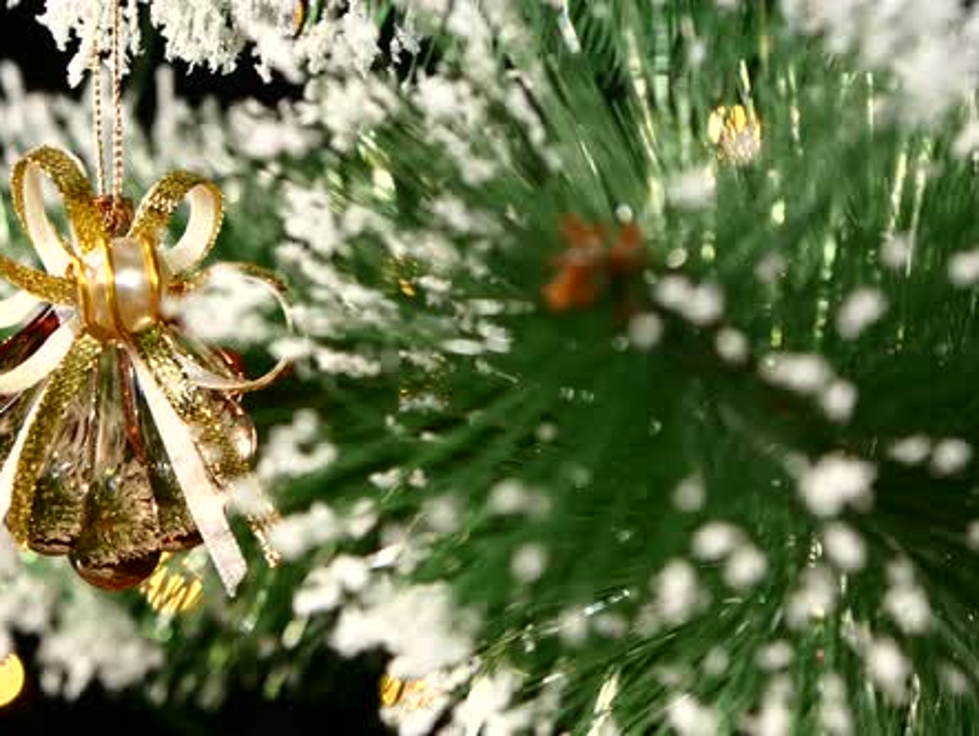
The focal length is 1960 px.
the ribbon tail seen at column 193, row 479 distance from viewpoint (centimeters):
26
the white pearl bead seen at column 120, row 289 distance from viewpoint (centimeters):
25
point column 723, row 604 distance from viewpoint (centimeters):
24
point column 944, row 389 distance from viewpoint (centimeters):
22
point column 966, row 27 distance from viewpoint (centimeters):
22
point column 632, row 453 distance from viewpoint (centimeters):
22
